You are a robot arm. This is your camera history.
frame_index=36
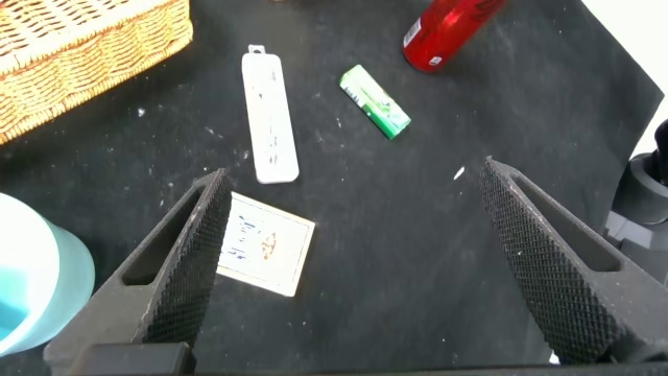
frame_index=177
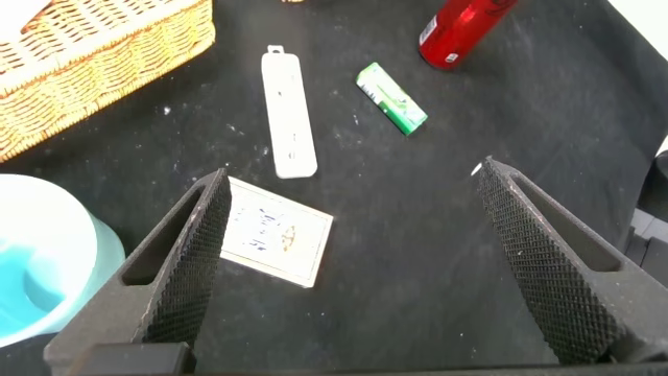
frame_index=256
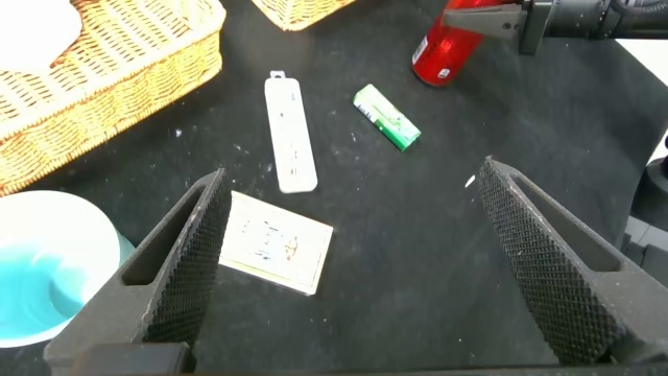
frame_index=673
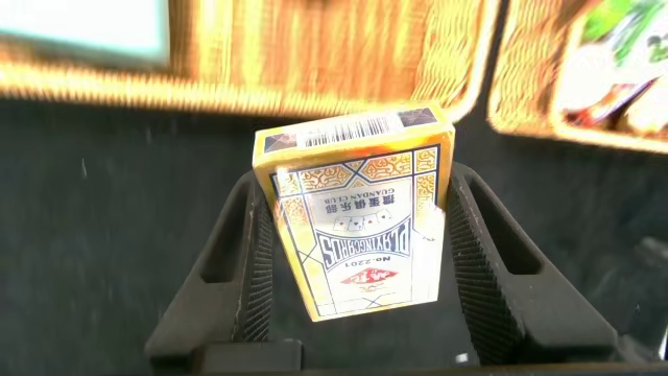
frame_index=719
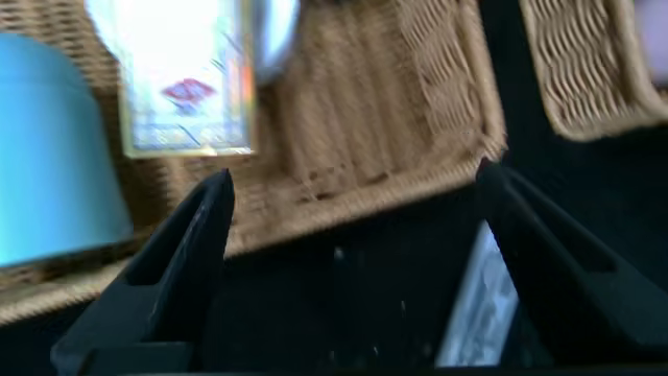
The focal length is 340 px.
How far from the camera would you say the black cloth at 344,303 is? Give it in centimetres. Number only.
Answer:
22.2
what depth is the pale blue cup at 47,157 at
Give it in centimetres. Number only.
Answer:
14.1
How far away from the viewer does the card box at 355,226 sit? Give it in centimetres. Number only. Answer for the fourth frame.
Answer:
10.9
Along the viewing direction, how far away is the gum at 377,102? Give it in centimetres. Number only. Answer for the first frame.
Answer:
34.5
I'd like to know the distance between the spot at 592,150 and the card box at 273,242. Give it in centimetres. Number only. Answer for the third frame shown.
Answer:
47.4
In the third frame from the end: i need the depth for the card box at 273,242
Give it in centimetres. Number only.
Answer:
28.7
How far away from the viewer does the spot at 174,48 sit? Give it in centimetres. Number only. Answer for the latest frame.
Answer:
15.5
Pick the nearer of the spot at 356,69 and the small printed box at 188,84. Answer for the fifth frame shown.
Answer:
small printed box at 188,84
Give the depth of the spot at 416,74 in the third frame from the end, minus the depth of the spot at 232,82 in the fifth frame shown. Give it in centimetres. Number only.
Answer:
27.6
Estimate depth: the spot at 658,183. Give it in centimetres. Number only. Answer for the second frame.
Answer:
45.9
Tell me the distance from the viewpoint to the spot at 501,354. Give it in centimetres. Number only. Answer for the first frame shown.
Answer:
32.7
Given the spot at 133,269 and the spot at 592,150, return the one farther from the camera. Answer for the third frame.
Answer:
spot at 592,150
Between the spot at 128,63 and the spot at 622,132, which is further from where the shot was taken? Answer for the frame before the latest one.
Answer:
spot at 622,132
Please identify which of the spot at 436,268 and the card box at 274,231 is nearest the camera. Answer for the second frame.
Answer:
card box at 274,231
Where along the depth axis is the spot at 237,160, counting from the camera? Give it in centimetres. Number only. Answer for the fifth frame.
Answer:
21.0
